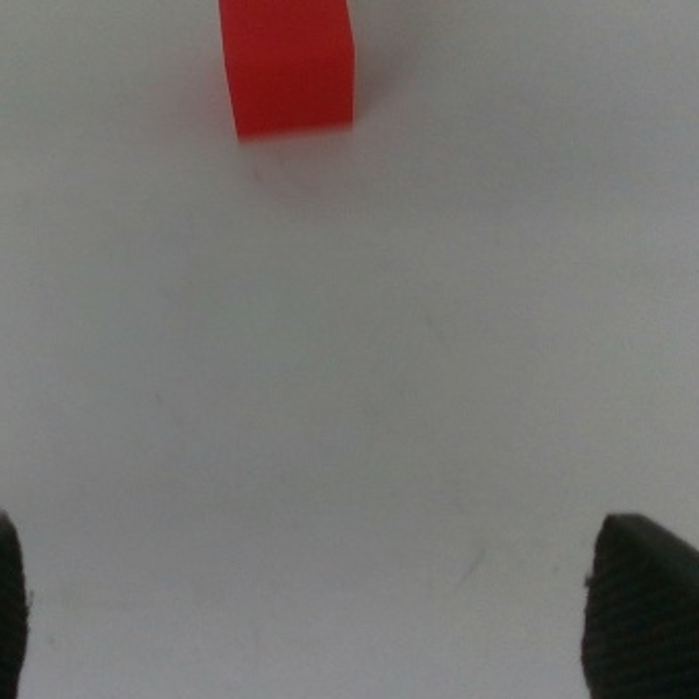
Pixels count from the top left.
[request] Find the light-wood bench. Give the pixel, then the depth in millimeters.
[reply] Not found
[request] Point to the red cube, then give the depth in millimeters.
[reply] <289, 46>, 346 mm
